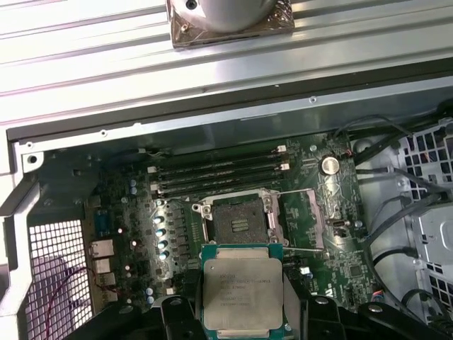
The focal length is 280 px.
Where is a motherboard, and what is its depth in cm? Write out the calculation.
Position in the image: (288, 191)
Edges: (91, 248), (362, 219)
Size in pixels = sqrt((362 - 91)^2 + (248 - 219)^2) = 273 px
Physical size: about 30.1 cm
Depth = focal length * physical size / size in pixels = 280 * 30.1 / 273 = 30.9 cm
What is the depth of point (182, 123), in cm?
18.3
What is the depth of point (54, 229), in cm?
24.7
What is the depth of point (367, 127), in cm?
33.6
